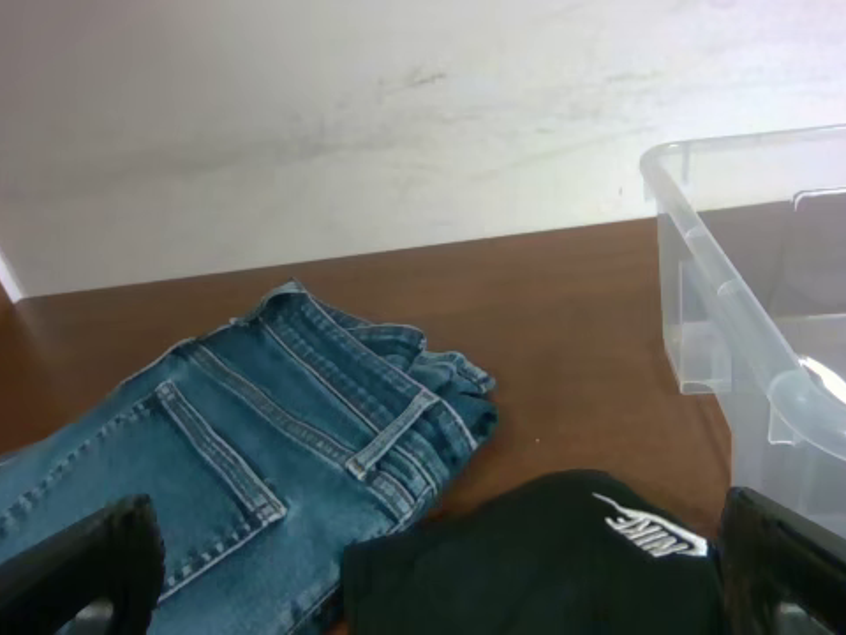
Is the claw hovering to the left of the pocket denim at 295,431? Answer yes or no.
no
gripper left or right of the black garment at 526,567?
left
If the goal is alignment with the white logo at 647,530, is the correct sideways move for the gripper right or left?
right
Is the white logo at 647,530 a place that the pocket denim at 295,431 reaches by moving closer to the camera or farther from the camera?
closer
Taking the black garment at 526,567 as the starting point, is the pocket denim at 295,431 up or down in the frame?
up
